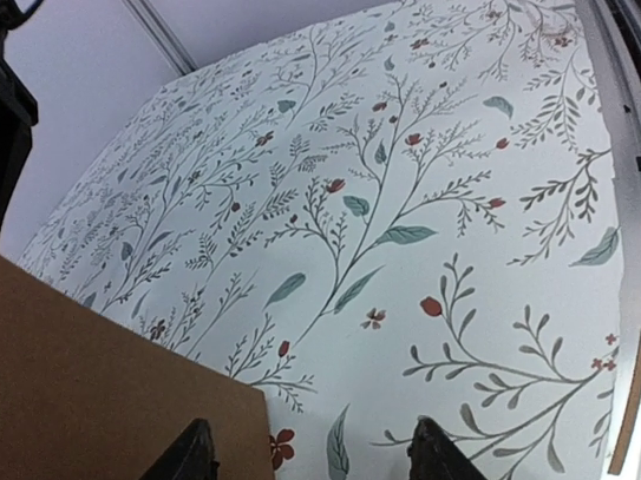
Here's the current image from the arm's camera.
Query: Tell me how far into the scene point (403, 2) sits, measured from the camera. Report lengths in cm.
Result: 41 cm
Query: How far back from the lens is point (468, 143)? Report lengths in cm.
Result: 21 cm
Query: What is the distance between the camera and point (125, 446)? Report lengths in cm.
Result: 9 cm
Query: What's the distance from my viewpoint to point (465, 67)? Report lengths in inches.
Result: 10 in
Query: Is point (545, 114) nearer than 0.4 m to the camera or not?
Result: Yes
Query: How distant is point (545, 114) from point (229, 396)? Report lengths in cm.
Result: 22 cm
